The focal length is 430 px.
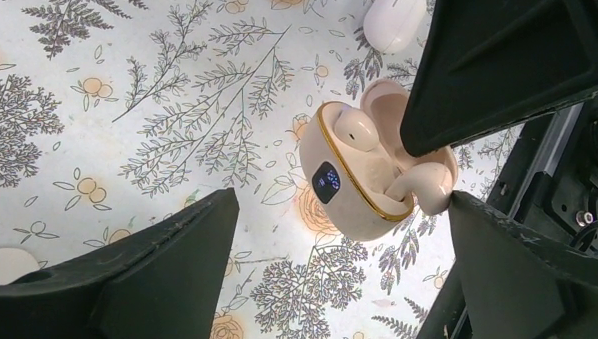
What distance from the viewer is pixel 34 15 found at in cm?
27.0

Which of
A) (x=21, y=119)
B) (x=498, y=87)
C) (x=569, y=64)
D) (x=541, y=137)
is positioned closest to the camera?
(x=569, y=64)

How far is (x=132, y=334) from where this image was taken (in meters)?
0.084

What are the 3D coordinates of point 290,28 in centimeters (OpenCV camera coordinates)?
(-0.6, -10.4, 31.4)

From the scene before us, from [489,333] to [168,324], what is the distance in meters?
0.076

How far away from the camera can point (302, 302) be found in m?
0.285

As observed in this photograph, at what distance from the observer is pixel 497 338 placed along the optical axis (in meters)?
0.099

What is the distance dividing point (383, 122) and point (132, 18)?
199 millimetres

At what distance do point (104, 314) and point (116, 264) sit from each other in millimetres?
14

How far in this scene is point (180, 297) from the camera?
105 millimetres

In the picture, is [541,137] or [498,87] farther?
[541,137]

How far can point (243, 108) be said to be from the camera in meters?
0.295

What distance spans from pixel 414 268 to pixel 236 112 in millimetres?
168

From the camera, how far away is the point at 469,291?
4.82 inches

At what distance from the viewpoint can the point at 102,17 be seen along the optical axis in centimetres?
28.0

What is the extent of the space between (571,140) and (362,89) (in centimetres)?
20.6

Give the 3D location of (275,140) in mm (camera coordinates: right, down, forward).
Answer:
(-15, -20, 297)

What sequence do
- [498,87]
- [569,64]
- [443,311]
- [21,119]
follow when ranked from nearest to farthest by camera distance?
1. [569,64]
2. [498,87]
3. [21,119]
4. [443,311]

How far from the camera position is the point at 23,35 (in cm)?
26.6

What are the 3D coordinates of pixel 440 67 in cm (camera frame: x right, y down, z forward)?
(4.8, -3.5, 14.1)

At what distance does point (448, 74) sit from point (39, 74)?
0.239 metres

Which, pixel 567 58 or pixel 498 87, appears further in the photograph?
pixel 498 87

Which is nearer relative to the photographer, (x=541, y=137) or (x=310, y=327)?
(x=310, y=327)
